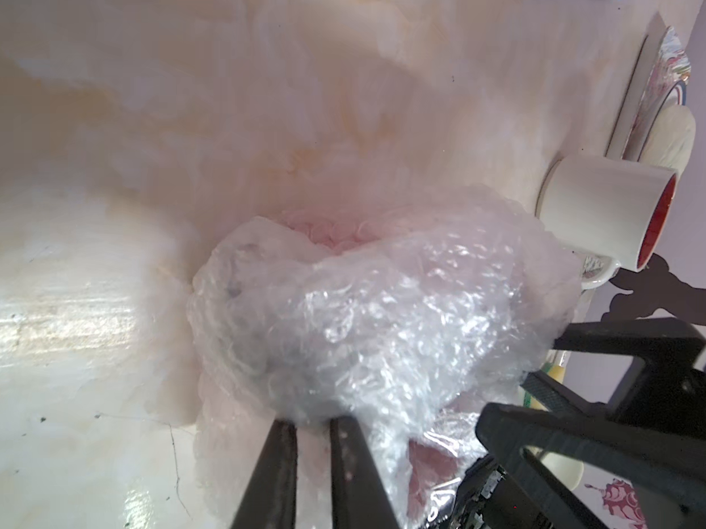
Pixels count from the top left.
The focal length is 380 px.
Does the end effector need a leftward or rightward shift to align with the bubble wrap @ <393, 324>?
Right

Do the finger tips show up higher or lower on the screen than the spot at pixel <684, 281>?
Lower

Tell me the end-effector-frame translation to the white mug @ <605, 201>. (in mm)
242 mm right, 35 mm down and 221 mm forward

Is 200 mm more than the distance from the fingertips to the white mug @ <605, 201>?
No

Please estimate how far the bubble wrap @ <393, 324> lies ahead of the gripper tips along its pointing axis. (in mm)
About 22 mm

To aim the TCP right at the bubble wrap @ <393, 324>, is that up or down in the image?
Up

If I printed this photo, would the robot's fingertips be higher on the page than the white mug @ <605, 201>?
No

